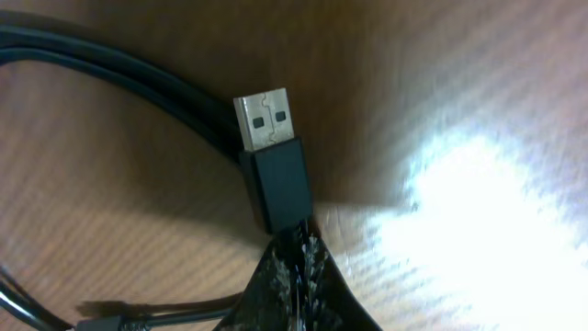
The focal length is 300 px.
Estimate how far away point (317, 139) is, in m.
0.080
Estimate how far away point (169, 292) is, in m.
0.114
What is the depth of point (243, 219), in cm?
9.5
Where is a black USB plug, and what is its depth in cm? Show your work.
Pixel: (272, 162)
Opposite edges: (256, 95), (289, 227)
Span in pixels = √((289 - 256)² + (227 - 95)²) = 136 px
Actual span ≈ 3.4 cm
Depth = focal length × actual span / span in pixels = 300 × 3.4 / 136 = 7.5 cm
